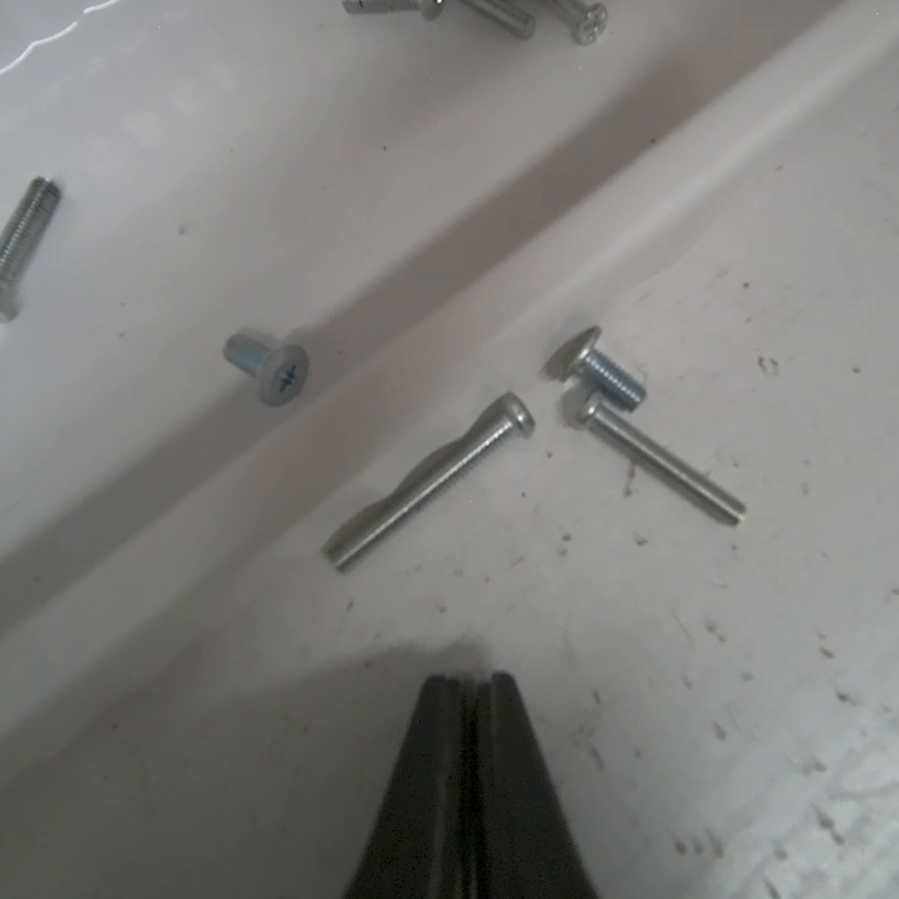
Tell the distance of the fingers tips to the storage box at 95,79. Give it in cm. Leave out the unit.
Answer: 15.7
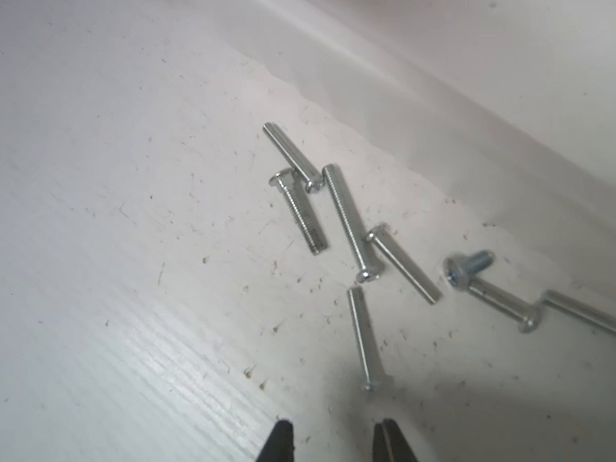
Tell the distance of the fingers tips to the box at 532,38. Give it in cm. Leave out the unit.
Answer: 15.4
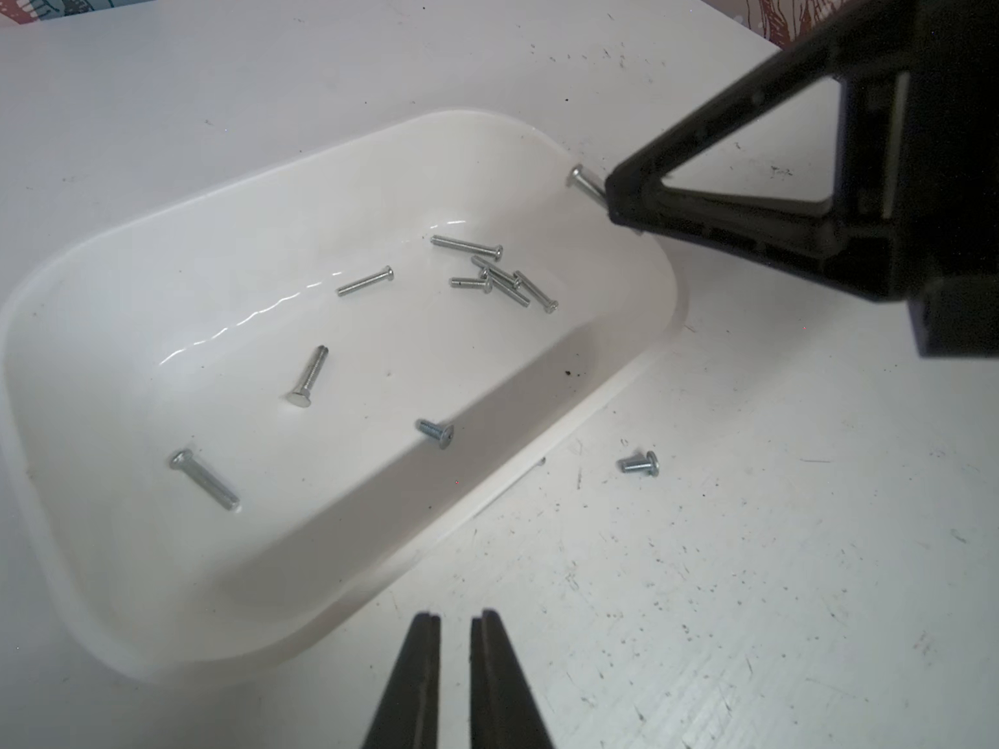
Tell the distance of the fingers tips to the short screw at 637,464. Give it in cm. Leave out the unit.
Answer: 15.2
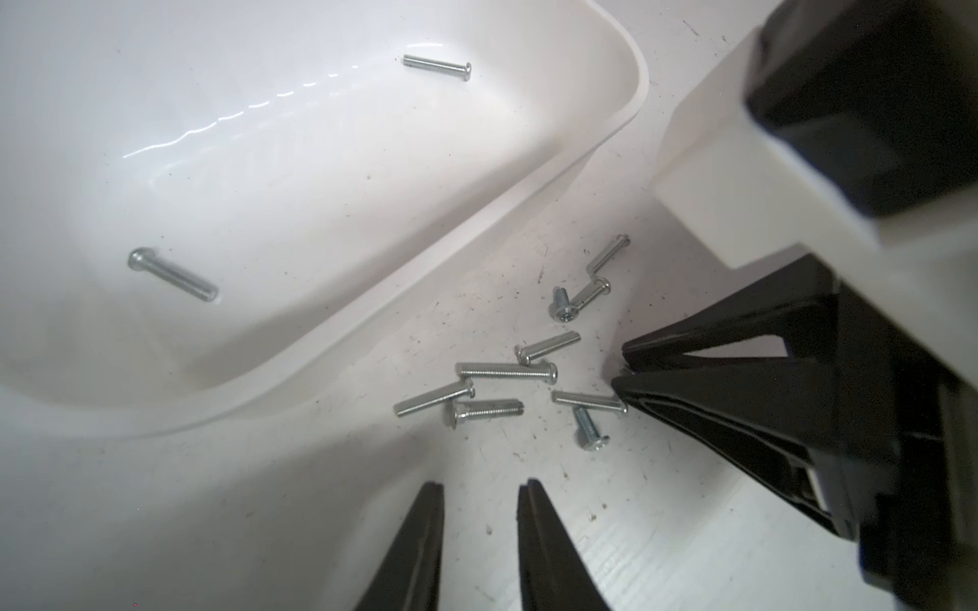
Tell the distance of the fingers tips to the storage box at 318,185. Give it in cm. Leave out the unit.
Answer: 15.5
